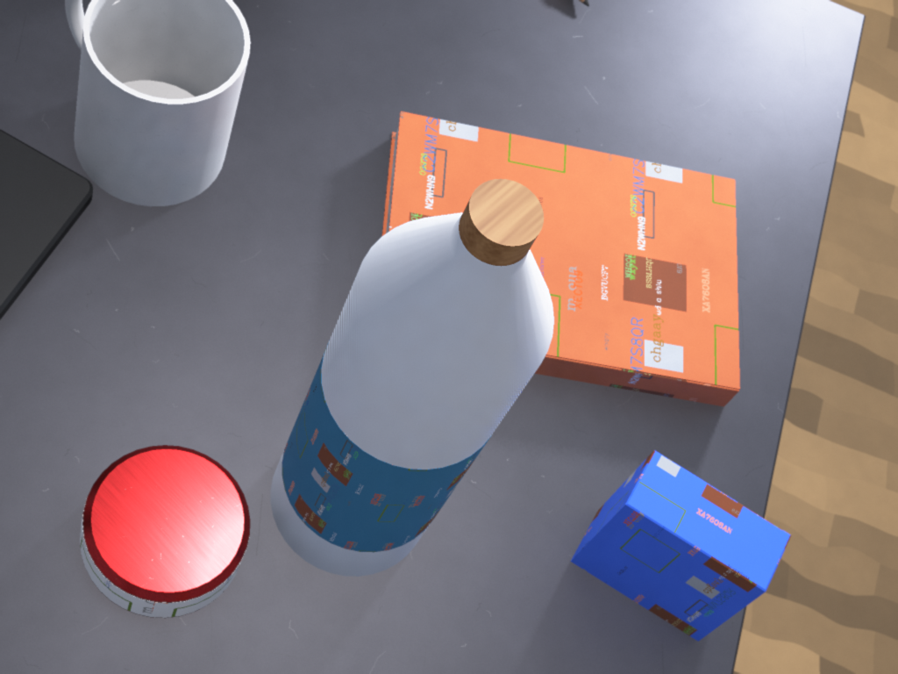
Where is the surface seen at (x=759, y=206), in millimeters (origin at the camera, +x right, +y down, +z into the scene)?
(203, -85, 1052)

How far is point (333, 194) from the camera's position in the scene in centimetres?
97.5

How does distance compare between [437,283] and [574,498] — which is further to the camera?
[574,498]

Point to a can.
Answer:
[164,531]

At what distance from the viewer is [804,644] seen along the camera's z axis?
1600mm

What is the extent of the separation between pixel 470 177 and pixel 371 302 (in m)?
0.322

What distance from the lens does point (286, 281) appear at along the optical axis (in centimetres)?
94.0

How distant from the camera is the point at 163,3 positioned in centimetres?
90.9

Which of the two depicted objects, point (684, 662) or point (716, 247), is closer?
point (684, 662)

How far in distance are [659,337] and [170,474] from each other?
305 mm

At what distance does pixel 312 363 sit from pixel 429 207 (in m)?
0.120

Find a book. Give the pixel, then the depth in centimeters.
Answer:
(600, 252), 97.5 centimeters

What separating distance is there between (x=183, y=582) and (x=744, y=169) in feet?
1.561

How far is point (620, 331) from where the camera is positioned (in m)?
0.953

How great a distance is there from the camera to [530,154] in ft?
3.264

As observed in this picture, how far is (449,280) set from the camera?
640mm

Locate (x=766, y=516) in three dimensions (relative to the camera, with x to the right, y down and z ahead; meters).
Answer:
(0.326, 0.184, 1.654)

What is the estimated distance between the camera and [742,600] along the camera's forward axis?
0.843m

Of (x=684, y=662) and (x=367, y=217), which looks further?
(x=367, y=217)
